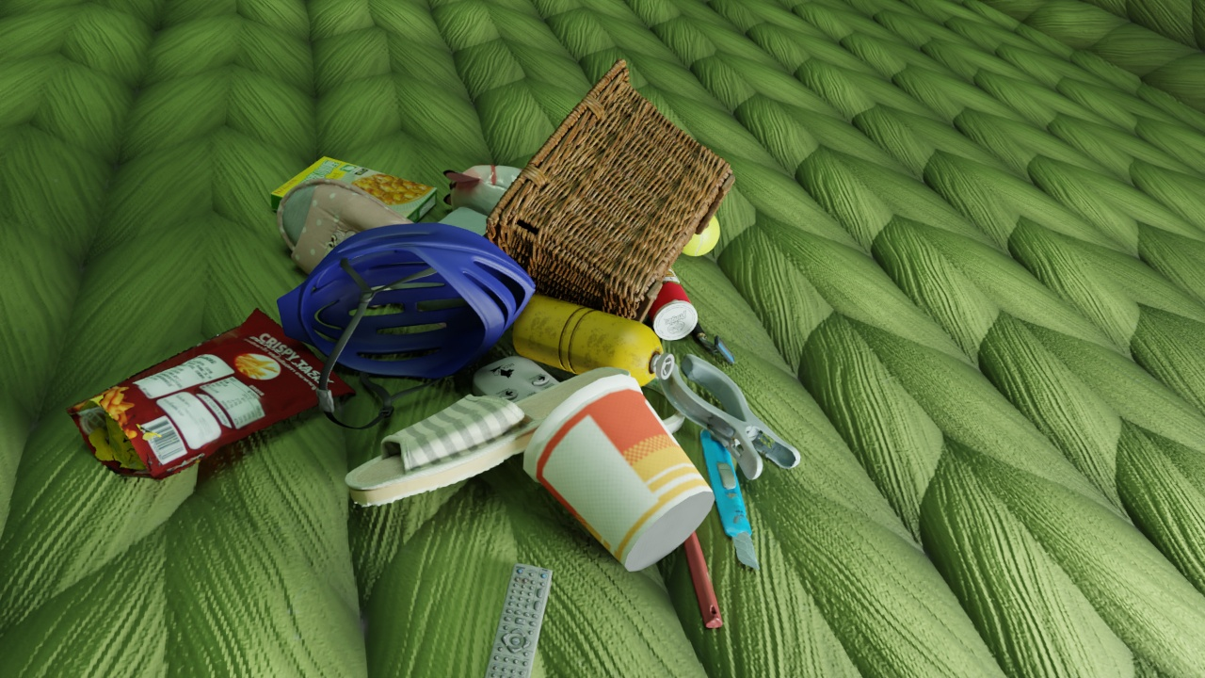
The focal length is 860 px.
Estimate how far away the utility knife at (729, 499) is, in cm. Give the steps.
Opposite edges: (711, 434), (745, 565)
True size parallel to the image plane ≈ 12.7 cm
Size in pixels = √((745 − 711)² + (565 − 434)²) = 135 px
Depth = focal length × true size ÷ size in pixels = 860 × 12.7 ÷ 135 = 80.9 cm
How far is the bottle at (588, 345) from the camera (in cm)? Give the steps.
Opposite edges: (514, 323), (653, 361)
True size parallel to the image plane ≈ 14.6 cm
Size in pixels = √((653 − 514)² + (361 − 323)²) = 144 px
Depth = focal length × true size ÷ size in pixels = 860 × 14.6 ÷ 144 = 87.2 cm
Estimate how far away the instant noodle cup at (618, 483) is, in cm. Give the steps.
Opposite edges: (558, 405), (689, 537)
True size parallel to the image plane ≈ 15.6 cm
Size in pixels = √((689 − 558)² + (537 − 405)²) = 186 px
Depth = focal length × true size ÷ size in pixels = 860 × 15.6 ÷ 186 = 72.1 cm
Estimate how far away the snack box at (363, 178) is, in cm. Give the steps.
Opposite edges: (273, 190), (435, 204)
True size parallel to the image plane ≈ 21.0 cm
Size in pixels = √((435 − 273)² + (204 − 190)²) = 163 px
Depth = focal length × true size ÷ size in pixels = 860 × 21.0 ÷ 163 = 110.8 cm
